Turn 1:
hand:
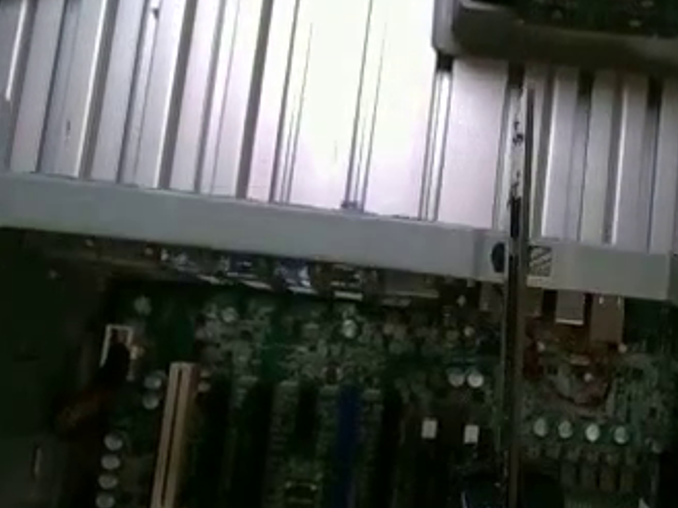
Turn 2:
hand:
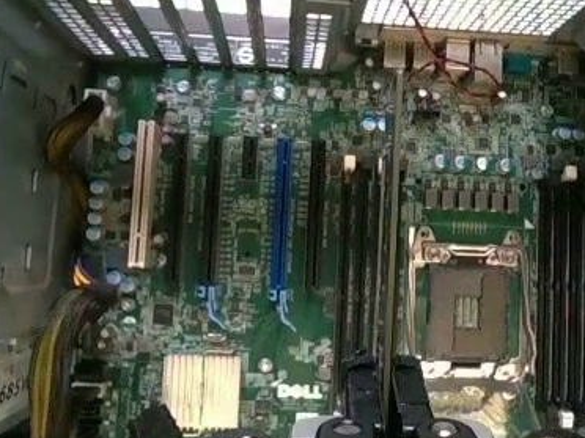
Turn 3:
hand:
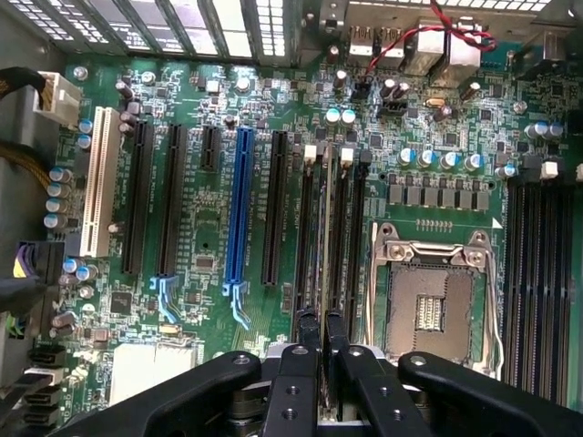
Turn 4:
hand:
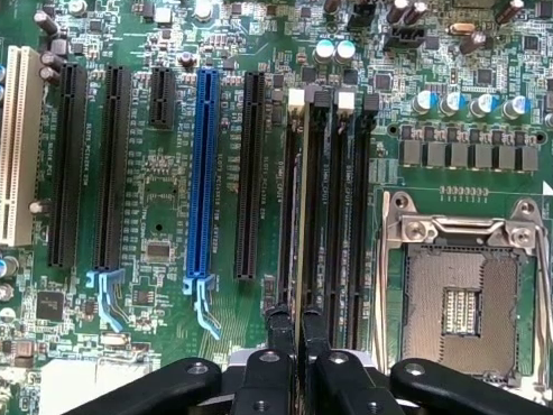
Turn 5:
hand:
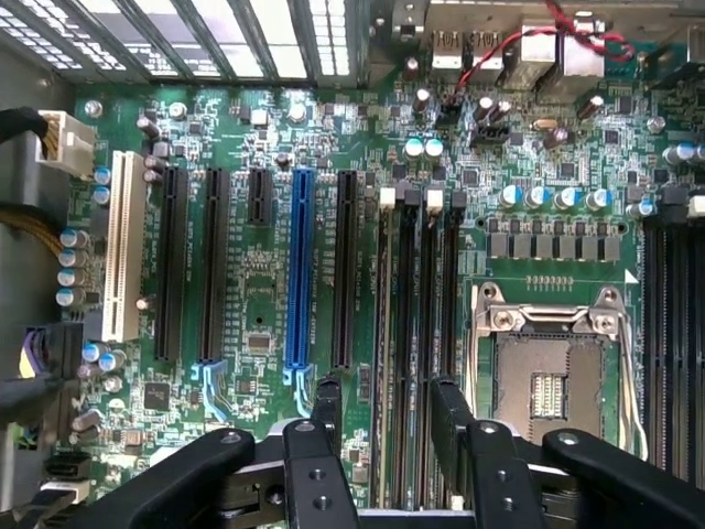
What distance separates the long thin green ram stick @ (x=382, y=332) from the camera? about 20.0 centimeters
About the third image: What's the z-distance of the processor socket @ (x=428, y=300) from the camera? about 20.9 centimeters
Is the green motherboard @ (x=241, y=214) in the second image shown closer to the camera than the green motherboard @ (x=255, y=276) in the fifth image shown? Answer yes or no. no
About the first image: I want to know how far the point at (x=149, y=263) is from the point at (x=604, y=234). about 24.2 centimeters
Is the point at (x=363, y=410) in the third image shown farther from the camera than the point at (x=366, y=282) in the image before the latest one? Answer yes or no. no
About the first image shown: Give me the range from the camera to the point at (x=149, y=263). about 31.2 centimeters
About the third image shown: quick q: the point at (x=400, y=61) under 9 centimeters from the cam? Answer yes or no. no
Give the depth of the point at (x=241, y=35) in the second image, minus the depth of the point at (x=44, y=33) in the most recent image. 15.5 centimeters
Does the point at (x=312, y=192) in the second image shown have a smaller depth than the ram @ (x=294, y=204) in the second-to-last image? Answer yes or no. no
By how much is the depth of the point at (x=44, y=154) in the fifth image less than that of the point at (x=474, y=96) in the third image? 3.5 centimeters
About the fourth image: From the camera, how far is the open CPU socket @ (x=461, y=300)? about 19.6 centimeters
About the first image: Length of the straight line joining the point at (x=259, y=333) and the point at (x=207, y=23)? about 16.6 centimeters
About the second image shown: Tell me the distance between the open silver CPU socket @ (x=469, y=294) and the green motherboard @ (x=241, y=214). about 14.6 centimeters
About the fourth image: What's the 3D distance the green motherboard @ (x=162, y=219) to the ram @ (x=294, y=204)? about 5.9 centimeters
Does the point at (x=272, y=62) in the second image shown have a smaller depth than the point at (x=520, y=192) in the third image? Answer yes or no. no
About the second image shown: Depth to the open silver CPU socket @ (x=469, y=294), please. about 37.1 centimeters
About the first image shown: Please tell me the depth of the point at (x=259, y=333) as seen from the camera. about 40.7 centimeters
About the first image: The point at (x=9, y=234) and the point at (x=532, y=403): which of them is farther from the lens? the point at (x=532, y=403)
